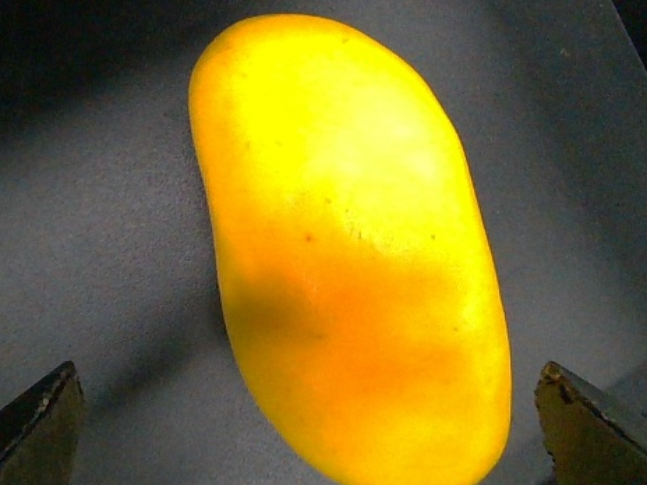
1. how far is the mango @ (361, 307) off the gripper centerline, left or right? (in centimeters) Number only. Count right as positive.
+1.2
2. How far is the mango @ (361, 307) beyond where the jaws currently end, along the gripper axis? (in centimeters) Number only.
0.7
